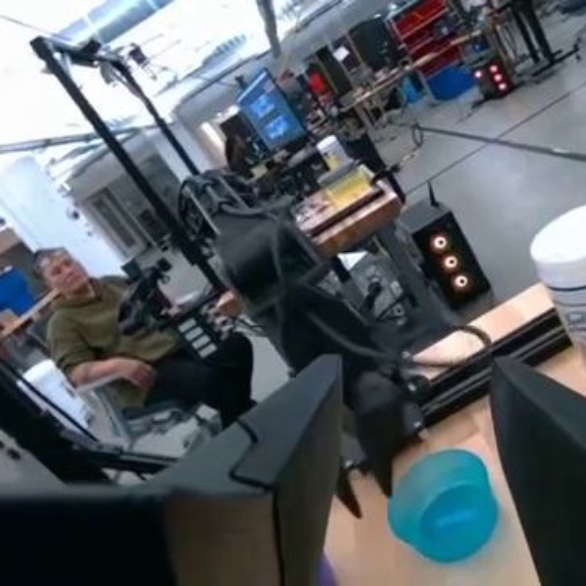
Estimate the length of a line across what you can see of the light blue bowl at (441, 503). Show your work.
Actual span: about 11.1 cm
Edge pixels: (389, 522), (493, 494)
Span in the image = sqrt((493 - 389)^2 + (522 - 494)^2) = 108 px
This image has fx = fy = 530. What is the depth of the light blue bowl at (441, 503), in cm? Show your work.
Depth = focal length * actual span / span in the image = 530 * 11.1 / 108 = 54.5 cm
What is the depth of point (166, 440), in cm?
268.6
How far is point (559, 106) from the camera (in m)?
4.761
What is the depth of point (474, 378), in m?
0.729
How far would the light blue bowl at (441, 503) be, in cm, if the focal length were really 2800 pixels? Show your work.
Depth = focal length * actual span / span in the image = 2800 * 11.1 / 108 = 287.8 cm
